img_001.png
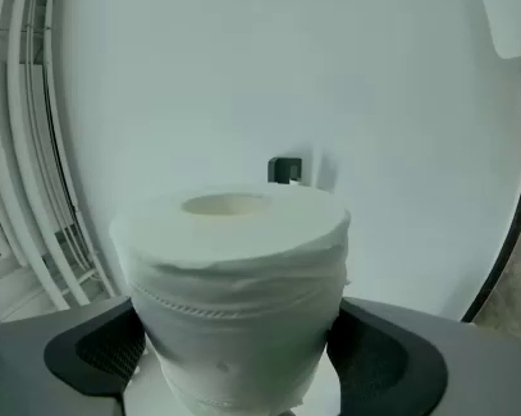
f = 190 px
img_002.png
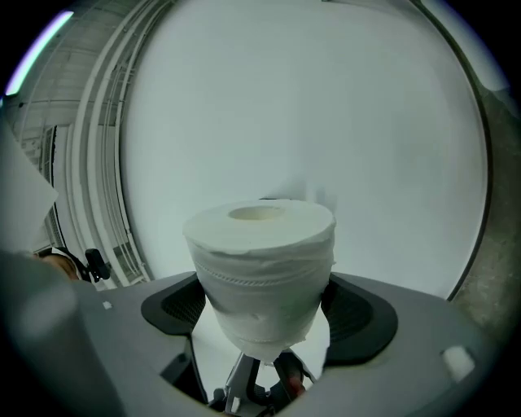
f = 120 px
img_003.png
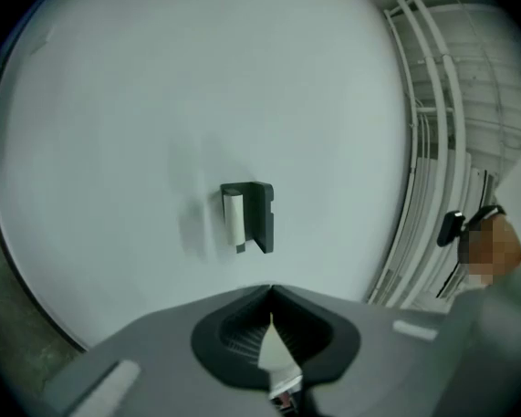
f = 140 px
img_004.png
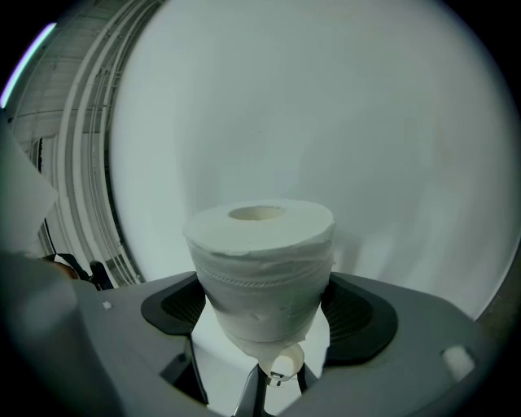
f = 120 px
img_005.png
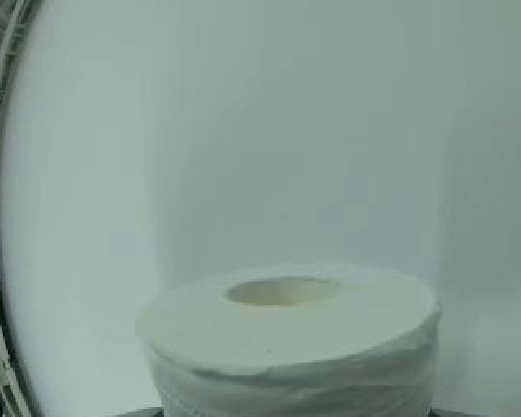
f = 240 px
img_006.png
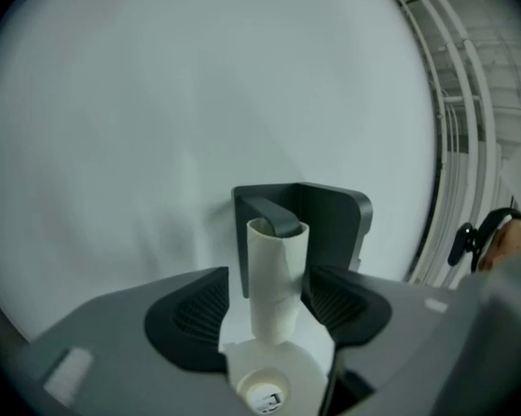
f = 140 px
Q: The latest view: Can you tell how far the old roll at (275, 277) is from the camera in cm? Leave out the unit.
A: 7.8
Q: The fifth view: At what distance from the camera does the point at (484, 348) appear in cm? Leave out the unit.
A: 13.2
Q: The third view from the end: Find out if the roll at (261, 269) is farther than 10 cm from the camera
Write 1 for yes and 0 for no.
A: 0
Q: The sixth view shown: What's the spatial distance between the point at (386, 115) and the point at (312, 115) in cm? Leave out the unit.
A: 18.3
